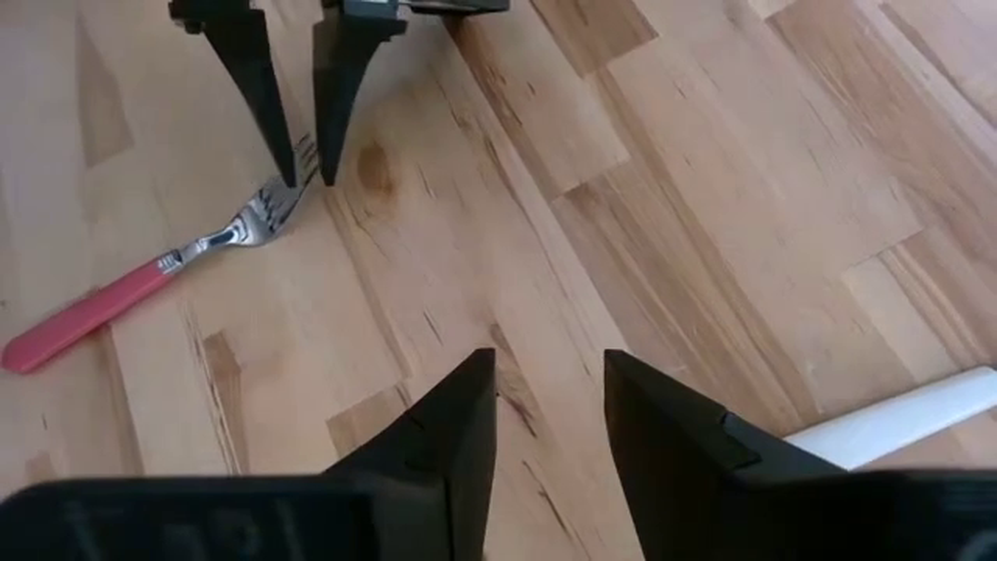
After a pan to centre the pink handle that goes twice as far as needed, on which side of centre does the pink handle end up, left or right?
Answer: right
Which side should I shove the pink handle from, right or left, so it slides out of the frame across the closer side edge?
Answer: right
